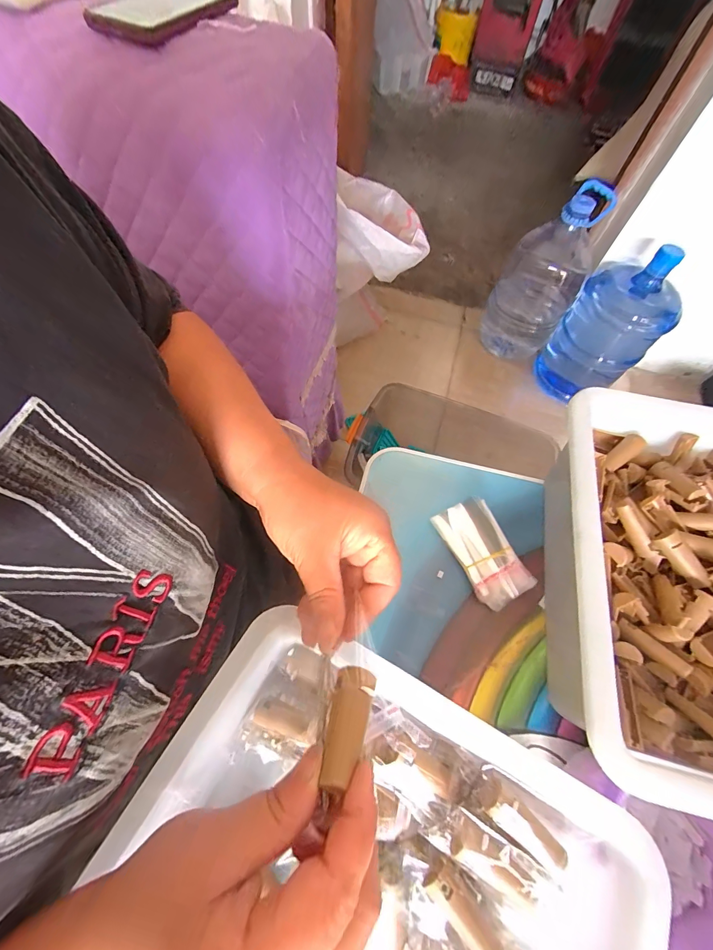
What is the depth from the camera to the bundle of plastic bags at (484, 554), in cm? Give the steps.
Edges: (451, 506), (514, 599)
Real size parallel to the image plane ≈ 12.3 cm
Apparent size = √((514 - 451)² + (599 - 506)²) = 112 px
Focal length ≈ 360 px
Depth = focal length × real size / apparent size = 360 × 12.3 / 112 = 39.5 cm
